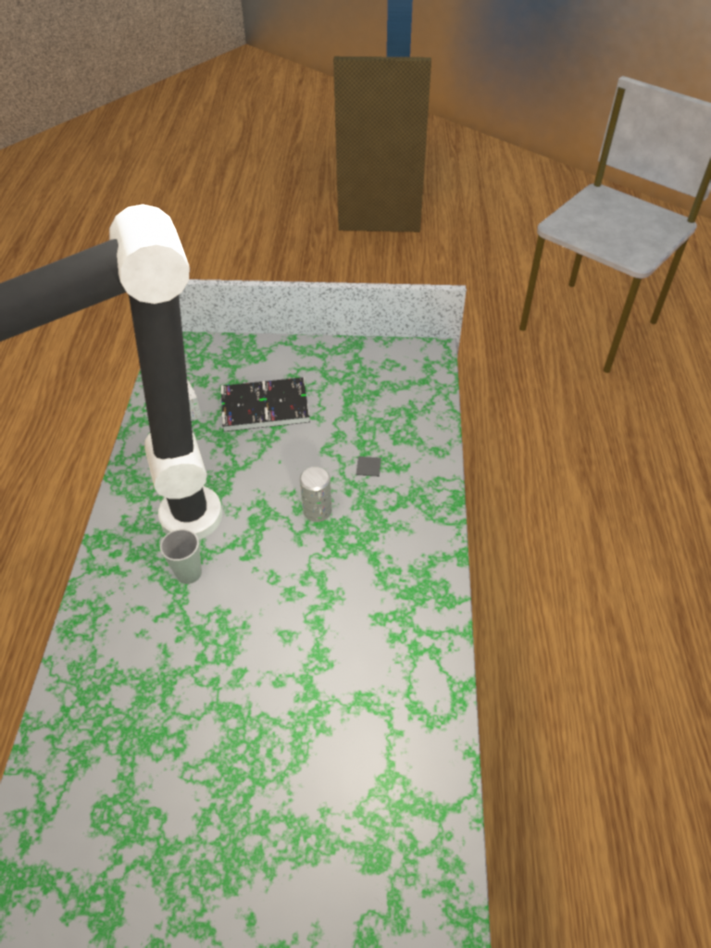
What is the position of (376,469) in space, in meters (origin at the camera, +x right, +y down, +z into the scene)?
(0.049, -0.010, 1.781)

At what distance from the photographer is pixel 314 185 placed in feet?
12.346

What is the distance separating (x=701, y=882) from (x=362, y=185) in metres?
2.831

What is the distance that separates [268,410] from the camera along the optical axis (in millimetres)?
1888

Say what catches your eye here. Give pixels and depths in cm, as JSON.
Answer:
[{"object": "cup", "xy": [180, 549], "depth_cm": 158.6}, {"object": "book", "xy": [264, 404], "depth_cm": 190.3}]

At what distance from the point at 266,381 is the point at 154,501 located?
1.446ft

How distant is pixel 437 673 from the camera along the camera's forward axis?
1.458 m

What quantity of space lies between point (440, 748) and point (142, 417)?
1084 mm

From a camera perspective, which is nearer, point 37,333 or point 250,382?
point 250,382

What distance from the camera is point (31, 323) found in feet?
3.854

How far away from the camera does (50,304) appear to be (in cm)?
115.9

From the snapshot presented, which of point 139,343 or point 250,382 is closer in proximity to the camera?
point 139,343

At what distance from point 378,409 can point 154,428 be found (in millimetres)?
655

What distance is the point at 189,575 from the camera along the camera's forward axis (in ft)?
5.121

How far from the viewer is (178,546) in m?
1.577

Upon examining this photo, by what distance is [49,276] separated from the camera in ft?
3.773

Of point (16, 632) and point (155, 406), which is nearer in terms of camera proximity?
point (155, 406)

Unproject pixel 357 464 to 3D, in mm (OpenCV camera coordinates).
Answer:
(6, -23, 1793)
